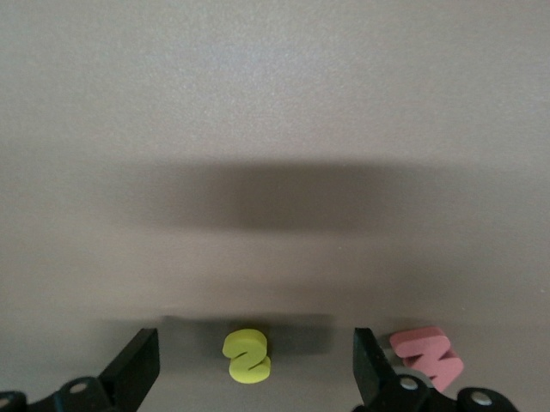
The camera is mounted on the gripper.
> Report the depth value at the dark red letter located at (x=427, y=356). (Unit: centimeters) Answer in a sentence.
Seen from the camera, the dark red letter located at (x=427, y=356) lies at a depth of 15.9 centimeters.
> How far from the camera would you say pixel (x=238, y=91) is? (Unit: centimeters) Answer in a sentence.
The distance from the camera to pixel (x=238, y=91) is 13.7 centimeters.
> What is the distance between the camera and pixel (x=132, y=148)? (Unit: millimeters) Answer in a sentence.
Pixel (x=132, y=148) has a depth from the camera of 142 millimeters.
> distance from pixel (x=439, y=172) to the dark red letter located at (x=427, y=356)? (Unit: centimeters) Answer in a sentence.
The segment joining pixel (x=439, y=172) and the dark red letter located at (x=427, y=356) has a length of 8.9 centimeters.
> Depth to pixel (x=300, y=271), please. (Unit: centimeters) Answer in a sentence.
Pixel (x=300, y=271) lies at roughly 15.5 centimeters from the camera.
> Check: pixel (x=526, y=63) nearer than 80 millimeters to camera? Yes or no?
No.
